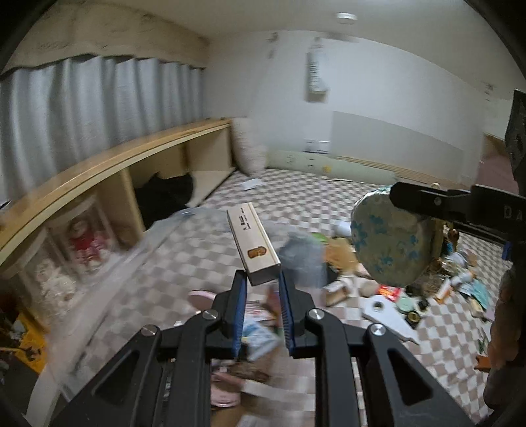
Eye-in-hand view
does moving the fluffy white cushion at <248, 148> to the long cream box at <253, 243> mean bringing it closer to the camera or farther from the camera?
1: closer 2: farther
1
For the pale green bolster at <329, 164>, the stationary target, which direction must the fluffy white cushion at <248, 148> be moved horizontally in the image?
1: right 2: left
1
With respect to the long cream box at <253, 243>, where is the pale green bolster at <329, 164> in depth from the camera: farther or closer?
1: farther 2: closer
1
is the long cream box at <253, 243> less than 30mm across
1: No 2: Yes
2
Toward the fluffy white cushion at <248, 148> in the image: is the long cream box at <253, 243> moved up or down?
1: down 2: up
2
